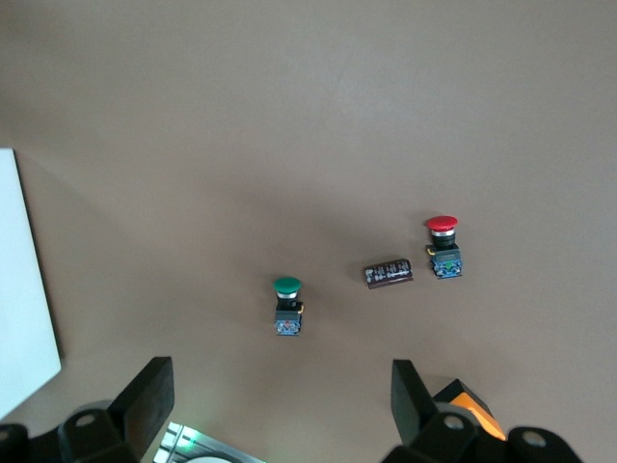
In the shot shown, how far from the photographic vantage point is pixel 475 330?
0.535 m

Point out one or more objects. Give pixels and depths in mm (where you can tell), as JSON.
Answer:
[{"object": "green button", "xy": [287, 307], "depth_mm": 525}, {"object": "dark cylinder", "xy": [388, 274], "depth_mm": 503}, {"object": "orange cube", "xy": [464, 400]}]

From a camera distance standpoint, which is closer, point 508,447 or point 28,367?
point 508,447

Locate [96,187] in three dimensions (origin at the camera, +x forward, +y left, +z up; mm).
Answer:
(528, 305, 65)

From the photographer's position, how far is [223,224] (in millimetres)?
527

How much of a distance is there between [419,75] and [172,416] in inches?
25.03

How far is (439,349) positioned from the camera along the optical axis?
0.547 m

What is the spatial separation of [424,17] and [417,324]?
0.403 metres

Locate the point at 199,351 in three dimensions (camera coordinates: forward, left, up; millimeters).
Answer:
(580, 174, -185)

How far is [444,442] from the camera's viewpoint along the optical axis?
0.097m

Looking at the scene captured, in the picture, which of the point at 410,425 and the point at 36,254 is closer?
the point at 410,425

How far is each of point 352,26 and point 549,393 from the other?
58.5 centimetres

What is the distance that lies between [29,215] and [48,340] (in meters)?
0.195

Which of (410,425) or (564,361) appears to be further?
(564,361)

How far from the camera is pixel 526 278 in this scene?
1.676ft

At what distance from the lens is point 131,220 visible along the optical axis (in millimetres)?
536

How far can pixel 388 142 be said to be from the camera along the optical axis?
48.2 cm

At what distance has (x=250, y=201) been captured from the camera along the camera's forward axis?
1.691 feet
